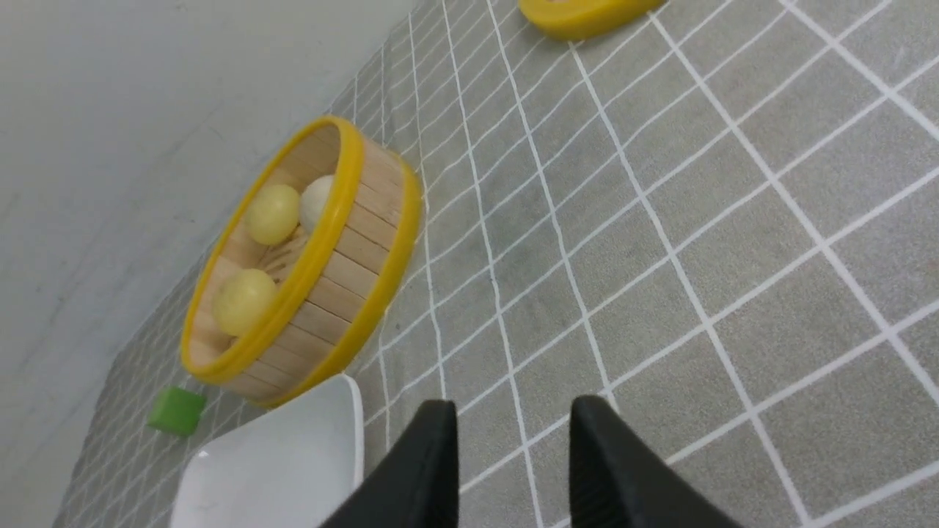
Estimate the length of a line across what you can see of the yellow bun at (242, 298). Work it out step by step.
True size ~ 5.4 cm
Edge pixels: (217, 324), (267, 274)
Size in pixels = sqrt((267 - 217)**2 + (324 - 274)**2) = 71 px
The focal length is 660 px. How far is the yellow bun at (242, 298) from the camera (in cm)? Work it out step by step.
Depth = focal length * true size / size in pixels = 660 * 5.4 / 71 = 50.2 cm
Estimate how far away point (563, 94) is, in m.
0.41
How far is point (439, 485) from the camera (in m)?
0.09
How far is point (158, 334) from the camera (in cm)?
90.9
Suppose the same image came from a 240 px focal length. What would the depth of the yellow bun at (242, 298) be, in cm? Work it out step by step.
Depth = focal length * true size / size in pixels = 240 * 5.4 / 71 = 18.3 cm
